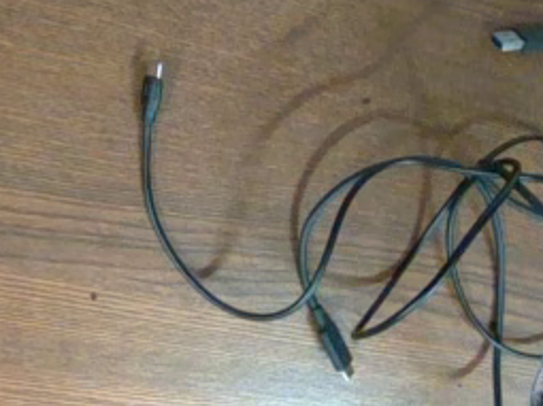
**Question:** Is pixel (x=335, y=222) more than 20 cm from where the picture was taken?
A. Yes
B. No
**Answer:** A

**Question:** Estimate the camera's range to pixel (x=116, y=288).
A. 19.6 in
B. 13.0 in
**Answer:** B

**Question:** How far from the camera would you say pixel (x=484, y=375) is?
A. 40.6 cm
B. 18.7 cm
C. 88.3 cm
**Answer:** A

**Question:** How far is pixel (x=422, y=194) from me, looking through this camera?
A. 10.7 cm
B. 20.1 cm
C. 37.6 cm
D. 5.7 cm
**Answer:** C

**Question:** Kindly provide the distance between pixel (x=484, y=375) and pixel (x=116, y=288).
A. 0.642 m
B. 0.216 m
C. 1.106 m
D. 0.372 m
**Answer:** B

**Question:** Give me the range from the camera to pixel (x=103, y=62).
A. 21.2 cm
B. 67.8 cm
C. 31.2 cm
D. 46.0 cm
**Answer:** C

